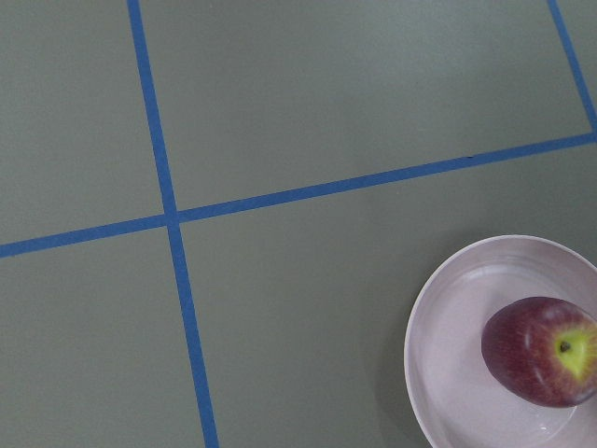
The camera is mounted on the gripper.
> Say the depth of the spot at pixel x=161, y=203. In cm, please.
35.4 centimeters
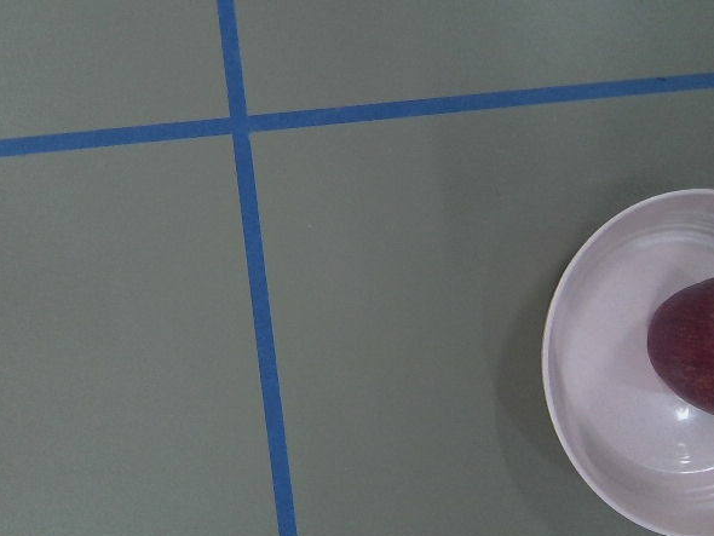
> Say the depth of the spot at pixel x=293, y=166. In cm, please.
33.0 centimeters
